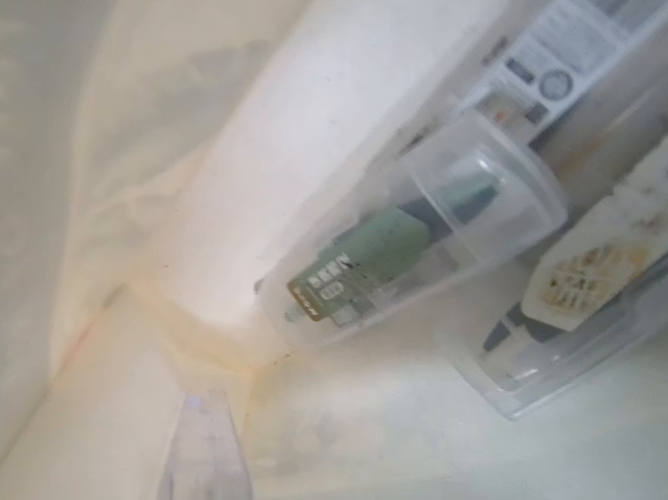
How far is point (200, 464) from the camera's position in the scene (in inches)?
2.84

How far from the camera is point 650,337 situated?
0.169 metres

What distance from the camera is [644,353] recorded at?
17.0cm

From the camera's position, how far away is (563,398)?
0.599 feet
